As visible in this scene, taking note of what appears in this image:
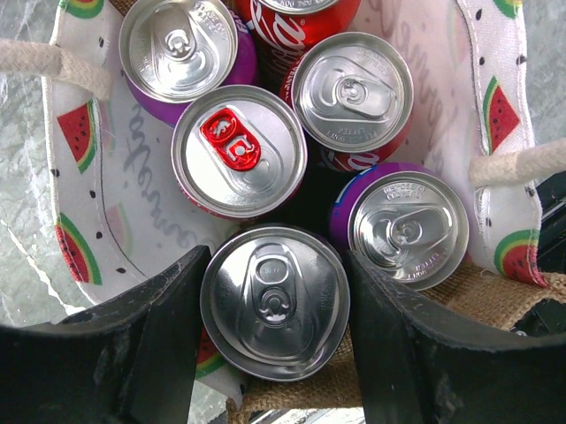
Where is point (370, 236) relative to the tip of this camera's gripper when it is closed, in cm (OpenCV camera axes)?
(3.8, -0.9, 0.4)

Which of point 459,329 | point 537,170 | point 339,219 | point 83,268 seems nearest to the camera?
point 459,329

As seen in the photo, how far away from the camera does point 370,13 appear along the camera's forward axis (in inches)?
7.50

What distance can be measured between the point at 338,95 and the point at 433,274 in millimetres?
89

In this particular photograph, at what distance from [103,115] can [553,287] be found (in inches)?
7.50

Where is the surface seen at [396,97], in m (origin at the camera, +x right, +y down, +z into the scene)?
(0.051, -0.052, 0.154)

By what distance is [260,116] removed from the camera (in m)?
0.134

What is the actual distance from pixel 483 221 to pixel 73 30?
17.9 centimetres

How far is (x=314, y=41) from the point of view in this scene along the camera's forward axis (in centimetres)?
16.5

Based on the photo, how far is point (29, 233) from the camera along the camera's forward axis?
271 millimetres

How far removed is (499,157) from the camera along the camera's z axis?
131mm

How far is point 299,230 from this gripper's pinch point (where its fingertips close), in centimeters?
3.1

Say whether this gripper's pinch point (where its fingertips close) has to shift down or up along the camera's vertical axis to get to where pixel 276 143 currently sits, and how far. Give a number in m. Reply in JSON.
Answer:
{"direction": "up", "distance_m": 0.046}

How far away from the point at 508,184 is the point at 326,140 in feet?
0.241

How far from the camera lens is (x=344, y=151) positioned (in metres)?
0.155

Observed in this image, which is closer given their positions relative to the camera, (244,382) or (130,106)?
(244,382)

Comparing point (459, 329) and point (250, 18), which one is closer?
point (459, 329)

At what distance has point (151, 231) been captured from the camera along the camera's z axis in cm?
18.8

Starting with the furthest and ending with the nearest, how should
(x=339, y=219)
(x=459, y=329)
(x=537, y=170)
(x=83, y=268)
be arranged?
(x=339, y=219) > (x=83, y=268) > (x=537, y=170) > (x=459, y=329)

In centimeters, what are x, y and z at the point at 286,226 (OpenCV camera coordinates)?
(0.1, 0.4, 12.3)

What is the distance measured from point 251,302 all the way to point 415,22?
155 millimetres

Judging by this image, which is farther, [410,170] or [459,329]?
[410,170]

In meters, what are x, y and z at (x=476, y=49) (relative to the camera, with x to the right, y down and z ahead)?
(0.080, -0.068, 0.141)

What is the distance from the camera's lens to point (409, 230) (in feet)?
0.501

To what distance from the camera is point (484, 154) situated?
0.141 m

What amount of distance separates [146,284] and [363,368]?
65 mm

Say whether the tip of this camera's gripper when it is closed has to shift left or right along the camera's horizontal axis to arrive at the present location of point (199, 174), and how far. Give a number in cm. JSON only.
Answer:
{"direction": "left", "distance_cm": 3.3}
